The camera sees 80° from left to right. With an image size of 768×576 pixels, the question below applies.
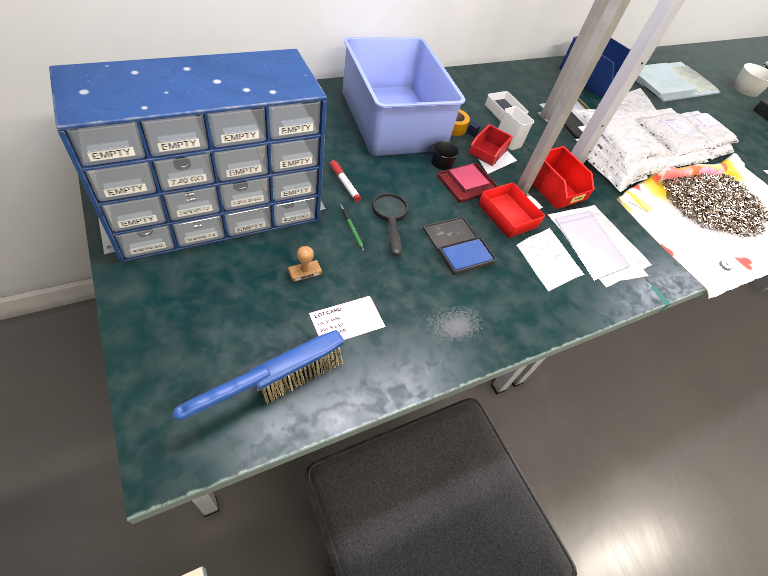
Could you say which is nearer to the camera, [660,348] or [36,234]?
[36,234]

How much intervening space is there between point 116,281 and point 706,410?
80.23 inches

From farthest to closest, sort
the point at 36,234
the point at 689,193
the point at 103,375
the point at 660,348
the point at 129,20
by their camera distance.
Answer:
the point at 660,348 > the point at 103,375 > the point at 36,234 > the point at 689,193 > the point at 129,20

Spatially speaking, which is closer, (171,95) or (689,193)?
(171,95)

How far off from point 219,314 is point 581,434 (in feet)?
4.497

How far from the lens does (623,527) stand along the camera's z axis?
1.475 m

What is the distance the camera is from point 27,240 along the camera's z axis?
4.542ft

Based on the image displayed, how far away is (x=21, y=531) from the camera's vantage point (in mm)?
1226

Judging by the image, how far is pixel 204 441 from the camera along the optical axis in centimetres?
70.9

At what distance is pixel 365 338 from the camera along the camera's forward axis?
2.822 feet

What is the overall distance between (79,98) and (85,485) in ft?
3.702

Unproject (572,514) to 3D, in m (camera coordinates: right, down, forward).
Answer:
(0.604, 0.726, 1.474)

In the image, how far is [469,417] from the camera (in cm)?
111.9

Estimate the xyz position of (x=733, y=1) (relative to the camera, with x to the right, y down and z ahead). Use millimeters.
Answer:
(1437, -1178, 1892)

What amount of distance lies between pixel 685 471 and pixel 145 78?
6.420ft

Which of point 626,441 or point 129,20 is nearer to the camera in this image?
point 129,20

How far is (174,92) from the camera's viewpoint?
0.722 meters

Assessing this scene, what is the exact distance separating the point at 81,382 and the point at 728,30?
9.613 ft

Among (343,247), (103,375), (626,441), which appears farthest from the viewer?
(626,441)

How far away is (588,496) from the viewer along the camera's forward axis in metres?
1.516

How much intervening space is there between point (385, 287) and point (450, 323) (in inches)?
5.89

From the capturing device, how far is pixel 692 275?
3.602ft

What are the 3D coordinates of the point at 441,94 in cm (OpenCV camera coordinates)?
(15.2, -51.3, 121.9)
